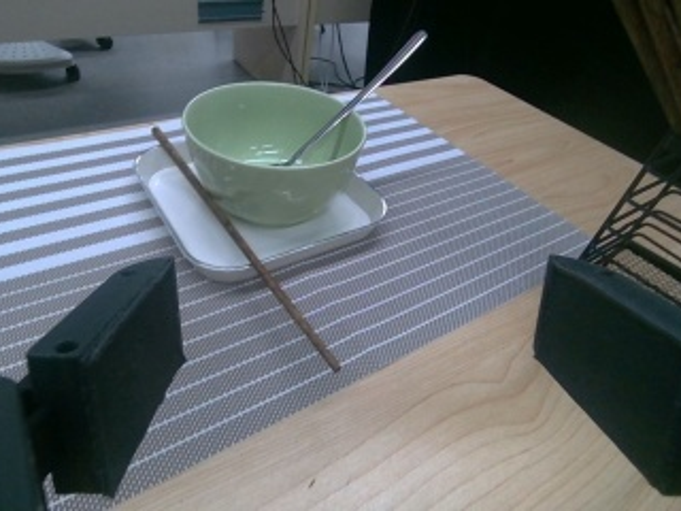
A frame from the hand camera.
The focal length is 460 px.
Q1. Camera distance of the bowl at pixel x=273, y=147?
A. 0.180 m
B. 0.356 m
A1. B

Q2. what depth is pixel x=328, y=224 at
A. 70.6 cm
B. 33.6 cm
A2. B

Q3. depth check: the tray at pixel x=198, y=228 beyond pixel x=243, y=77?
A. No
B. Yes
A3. A

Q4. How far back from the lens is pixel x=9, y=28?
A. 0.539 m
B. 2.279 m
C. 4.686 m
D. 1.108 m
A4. D

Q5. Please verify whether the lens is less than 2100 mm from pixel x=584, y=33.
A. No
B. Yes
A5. B

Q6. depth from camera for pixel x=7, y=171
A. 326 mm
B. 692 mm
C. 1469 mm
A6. A

